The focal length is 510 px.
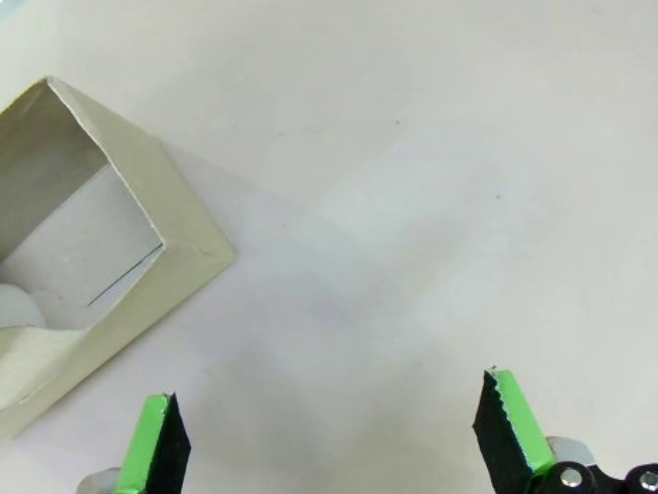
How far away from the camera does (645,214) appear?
0.23 meters

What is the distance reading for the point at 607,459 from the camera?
21.8cm

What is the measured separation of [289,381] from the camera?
0.24 meters

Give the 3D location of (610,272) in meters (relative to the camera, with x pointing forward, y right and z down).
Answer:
(0.228, 0.139, 0.011)

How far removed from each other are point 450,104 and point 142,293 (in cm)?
16.9

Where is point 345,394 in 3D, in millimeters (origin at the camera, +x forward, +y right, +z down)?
(235, 8, 69)

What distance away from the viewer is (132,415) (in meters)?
0.24

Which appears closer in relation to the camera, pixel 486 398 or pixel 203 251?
pixel 486 398

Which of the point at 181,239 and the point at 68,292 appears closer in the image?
the point at 181,239

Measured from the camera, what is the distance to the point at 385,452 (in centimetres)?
23.0

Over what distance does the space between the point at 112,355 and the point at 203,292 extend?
0.190 feet

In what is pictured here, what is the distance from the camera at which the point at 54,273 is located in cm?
25.6

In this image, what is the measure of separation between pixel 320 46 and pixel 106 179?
134 mm

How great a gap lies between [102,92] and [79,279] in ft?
0.35

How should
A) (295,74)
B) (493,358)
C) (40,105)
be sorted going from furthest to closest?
1. (295,74)
2. (493,358)
3. (40,105)

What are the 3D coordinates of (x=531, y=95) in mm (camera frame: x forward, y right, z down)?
(240, 103, -77)

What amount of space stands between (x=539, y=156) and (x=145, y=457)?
8.57 inches

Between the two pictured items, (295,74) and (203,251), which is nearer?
(203,251)

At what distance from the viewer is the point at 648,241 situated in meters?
0.23

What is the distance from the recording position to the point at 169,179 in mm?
222

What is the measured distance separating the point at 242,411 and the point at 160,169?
0.399ft

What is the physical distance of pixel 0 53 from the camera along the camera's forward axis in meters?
0.28

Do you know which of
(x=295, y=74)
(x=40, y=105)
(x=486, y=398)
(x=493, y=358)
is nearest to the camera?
(x=486, y=398)
